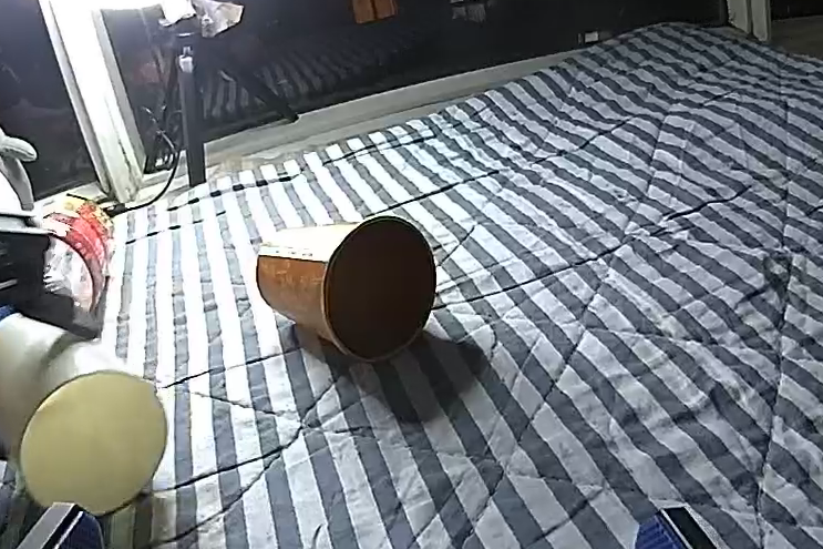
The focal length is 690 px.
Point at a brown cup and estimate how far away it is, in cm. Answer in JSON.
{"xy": [359, 286], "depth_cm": 37.1}
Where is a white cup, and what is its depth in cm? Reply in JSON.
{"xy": [82, 427], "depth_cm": 27.3}
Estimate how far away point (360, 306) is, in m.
0.371
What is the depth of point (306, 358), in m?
0.375
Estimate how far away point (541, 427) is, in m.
0.289
